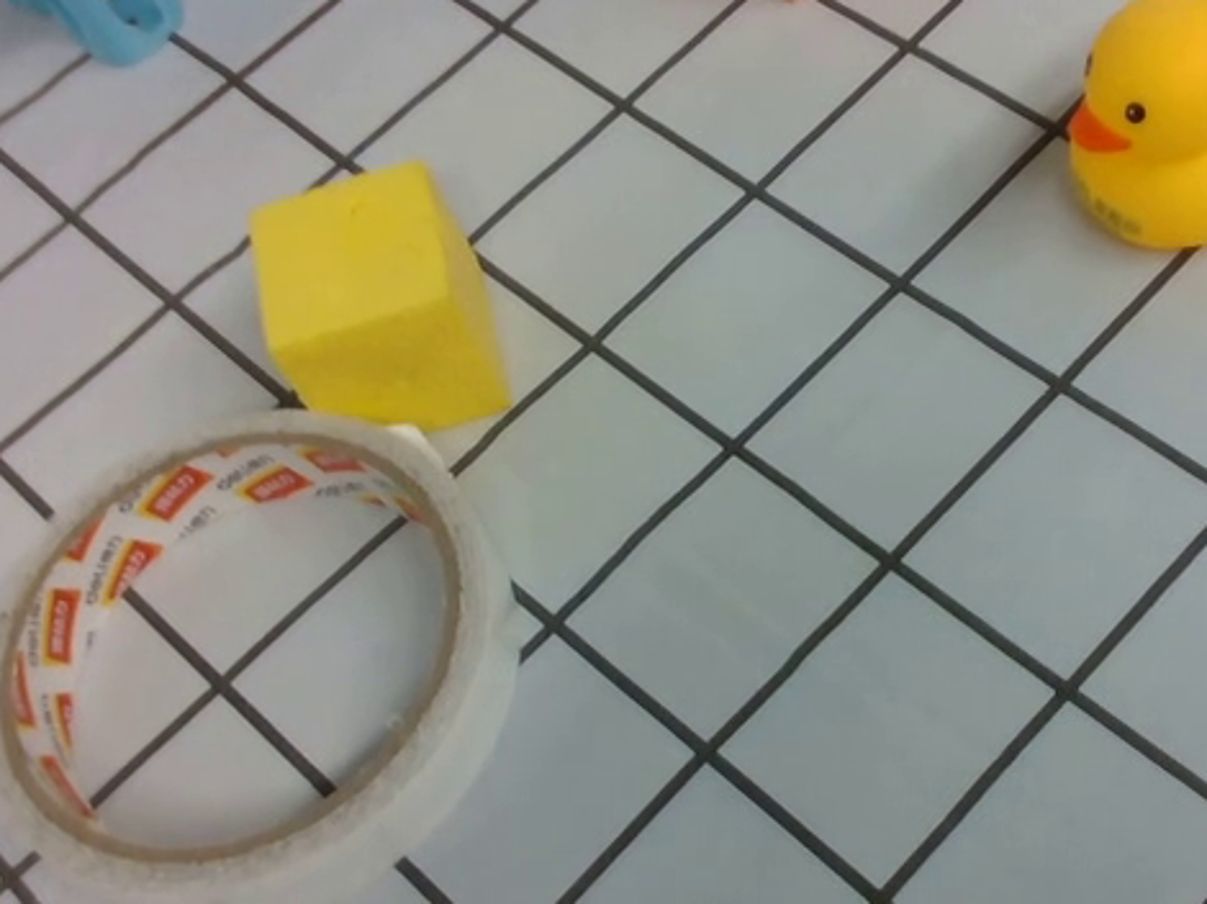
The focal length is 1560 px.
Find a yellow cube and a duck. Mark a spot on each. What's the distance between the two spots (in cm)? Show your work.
Yellow cube: at (376, 294), depth ~ 27.3 cm
Duck: at (1205, 111), depth ~ 26.9 cm
Difference in the image plane ~ 14.6 cm
Depth difference = 27.3 - 26.9 = 0.4 cm
Straight-line distance = sqrt(difference in the image plane**2 + depth difference**2) = sqrt(14.6**2 + 0.4**2) = 14.6 cm
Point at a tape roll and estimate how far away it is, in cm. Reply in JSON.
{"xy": [234, 676], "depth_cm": 28.1}
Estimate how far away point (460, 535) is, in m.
0.27
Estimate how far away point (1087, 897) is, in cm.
24.2
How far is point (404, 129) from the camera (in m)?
0.34
